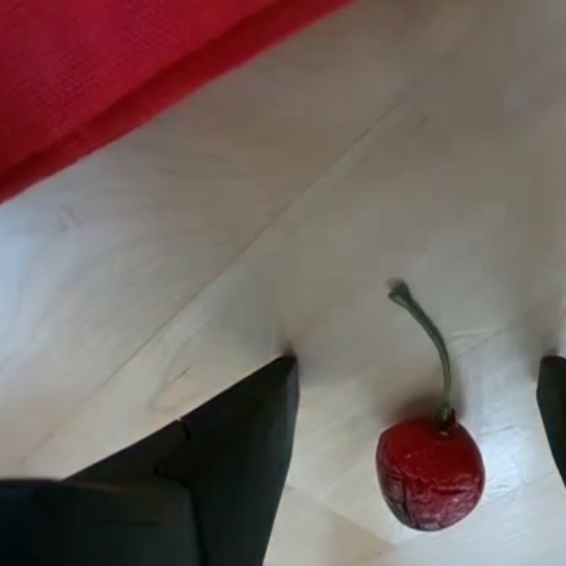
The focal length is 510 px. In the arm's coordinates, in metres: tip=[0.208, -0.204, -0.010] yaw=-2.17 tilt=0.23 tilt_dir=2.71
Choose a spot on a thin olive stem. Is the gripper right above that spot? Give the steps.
Thin olive stem: at (401, 296)
Where the gripper would land: (405, 377)
Error right in the picture: about -0.002 m
Error up in the picture: about 0.023 m
Picture right, in the arm's axes = (cos(yaw), sin(yaw)) = (cos(-2.17), sin(-2.17)) = (-0.564, -0.826)
Picture up, in the arm's axes = (-sin(yaw), cos(yaw)) = (0.826, -0.564)
Move = error right * picture right + error up * picture up = -0.002 * (-0.564, -0.826) + 0.023 * (0.826, -0.564) = (0.020, -0.011) m
New position = tip + move = (0.208, -0.204) + (0.020, -0.011) = (0.228, -0.215) m
Distance to move = sqrt(0.020^2 + (-0.011)^2) = 0.023 m
Lined up (within 0.02 m)? 0.023 >= 0.02, so no
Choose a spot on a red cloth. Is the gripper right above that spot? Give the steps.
Red cloth: at (5, 84)
Where the gripper would land: (405, 377)
Error right in the picture: about -0.048 m
Error up in the picture: about 0.064 m
Picture right, in the arm's axes = (cos(yaw), sin(yaw)) = (cos(-2.17), sin(-2.17)) = (-0.564, -0.826)
Picture up, in the arm's axes = (-sin(yaw), cos(yaw)) = (0.826, -0.564)
Move = error right * picture right + error up * picture up = -0.048 * (-0.564, -0.826) + 0.064 * (0.826, -0.564) = (0.080, 0.004) m
New position = tip + move = (0.208, -0.204) + (0.080, 0.004) = (0.288, -0.200) m
Distance to move = sqrt(0.080^2 + 0.004^2) = 0.080 m
Lined up (within 0.02 m)? 0.080 >= 0.02, so no
